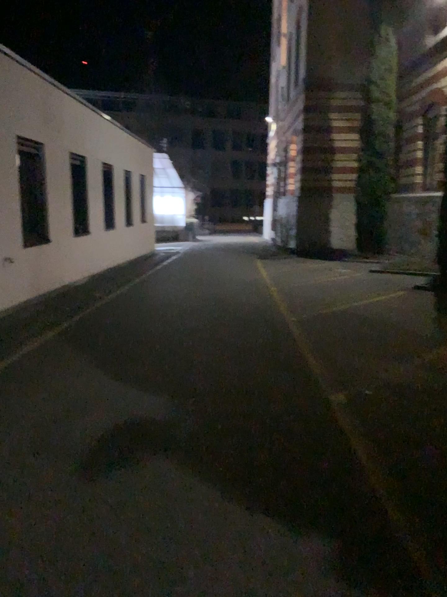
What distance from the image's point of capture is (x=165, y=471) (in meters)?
3.03

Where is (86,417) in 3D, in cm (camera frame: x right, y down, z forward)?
(-107, 98, 389)

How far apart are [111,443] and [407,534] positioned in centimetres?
195

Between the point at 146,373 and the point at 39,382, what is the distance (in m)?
1.02

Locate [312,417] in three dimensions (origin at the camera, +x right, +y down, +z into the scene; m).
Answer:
(0.69, 0.97, 3.84)

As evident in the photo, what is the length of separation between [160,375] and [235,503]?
7.73 ft

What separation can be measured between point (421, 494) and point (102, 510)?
68.3 inches

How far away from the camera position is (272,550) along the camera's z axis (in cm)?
229

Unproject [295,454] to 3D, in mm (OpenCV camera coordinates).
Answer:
(476, 1058, 3240)

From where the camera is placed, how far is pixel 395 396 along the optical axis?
4.28 metres

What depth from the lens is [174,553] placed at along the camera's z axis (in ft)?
7.45

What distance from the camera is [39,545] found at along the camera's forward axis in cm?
233

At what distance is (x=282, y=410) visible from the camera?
400 cm

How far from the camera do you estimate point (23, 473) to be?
3043mm

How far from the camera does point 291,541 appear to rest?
7.73ft

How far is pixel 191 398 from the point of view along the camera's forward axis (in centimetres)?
429
